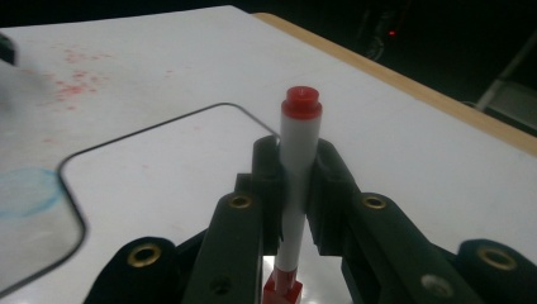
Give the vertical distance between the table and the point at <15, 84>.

0 millimetres

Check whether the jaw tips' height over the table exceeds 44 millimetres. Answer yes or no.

yes

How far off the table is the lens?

156 millimetres

